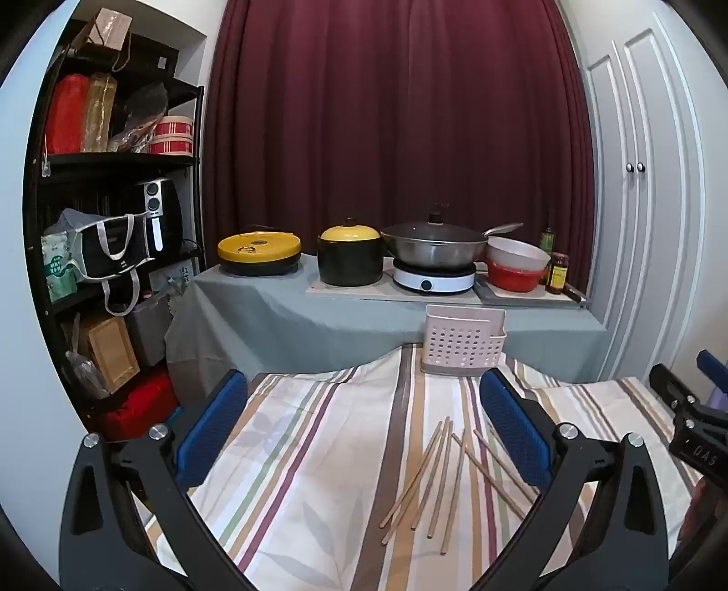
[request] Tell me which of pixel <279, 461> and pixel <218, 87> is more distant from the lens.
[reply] pixel <218, 87>
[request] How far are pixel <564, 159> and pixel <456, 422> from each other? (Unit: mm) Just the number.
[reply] 1049
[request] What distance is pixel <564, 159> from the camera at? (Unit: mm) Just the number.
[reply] 804
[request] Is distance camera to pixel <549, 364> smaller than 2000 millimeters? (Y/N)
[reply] Y
